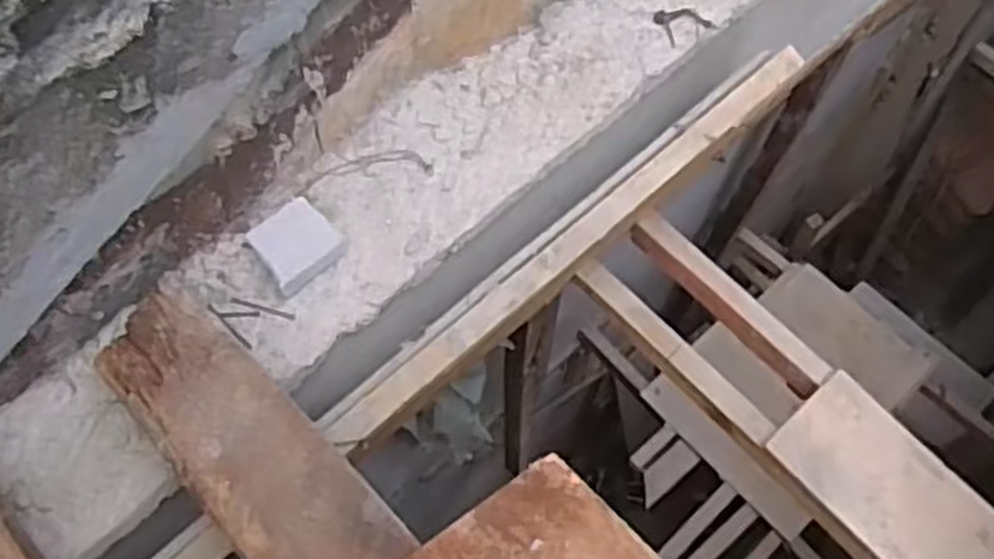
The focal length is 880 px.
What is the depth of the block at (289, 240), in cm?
91.5
